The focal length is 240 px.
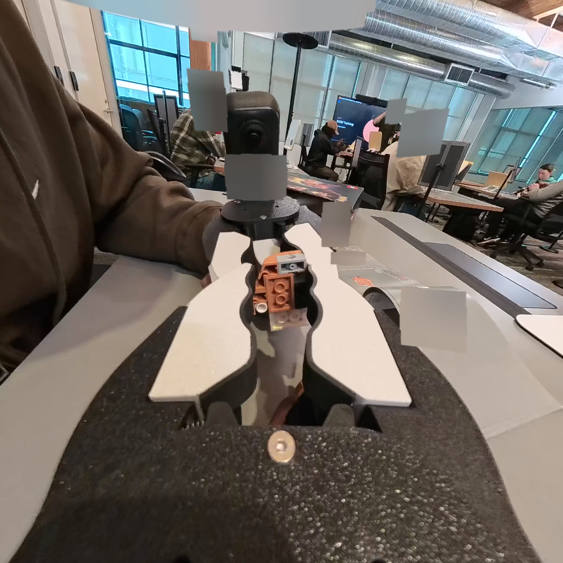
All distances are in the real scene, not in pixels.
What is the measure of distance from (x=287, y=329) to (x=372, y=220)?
22.10 inches

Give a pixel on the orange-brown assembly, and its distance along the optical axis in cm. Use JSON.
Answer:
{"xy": [277, 289], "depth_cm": 12.9}

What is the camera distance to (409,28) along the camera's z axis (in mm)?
4034

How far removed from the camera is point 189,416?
0.198ft

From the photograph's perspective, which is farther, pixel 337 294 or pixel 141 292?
pixel 141 292

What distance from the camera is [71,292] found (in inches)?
9.89

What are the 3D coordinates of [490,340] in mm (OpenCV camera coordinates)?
(223, 63, 252)

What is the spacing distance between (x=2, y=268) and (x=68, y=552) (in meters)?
0.23

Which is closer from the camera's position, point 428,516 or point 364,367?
point 428,516

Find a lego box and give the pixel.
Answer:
(322, 188)

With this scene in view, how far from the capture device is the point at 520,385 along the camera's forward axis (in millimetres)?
228

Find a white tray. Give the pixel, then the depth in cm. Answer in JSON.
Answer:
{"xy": [542, 332], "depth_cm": 32.0}

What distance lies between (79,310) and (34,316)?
33 mm

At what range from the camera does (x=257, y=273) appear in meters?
0.22

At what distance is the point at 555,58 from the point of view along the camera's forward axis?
415.3 centimetres

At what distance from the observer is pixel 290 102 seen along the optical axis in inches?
114.06

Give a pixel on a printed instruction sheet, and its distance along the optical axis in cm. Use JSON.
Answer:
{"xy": [374, 274], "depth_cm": 38.1}

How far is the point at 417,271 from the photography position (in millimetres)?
434

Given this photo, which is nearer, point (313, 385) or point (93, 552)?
point (93, 552)

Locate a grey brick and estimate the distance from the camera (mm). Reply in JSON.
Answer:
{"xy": [291, 263], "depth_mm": 130}

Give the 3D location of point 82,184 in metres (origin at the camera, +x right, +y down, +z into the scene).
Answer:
(-0.215, -0.105, 0.256)

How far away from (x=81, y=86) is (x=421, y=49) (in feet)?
18.70
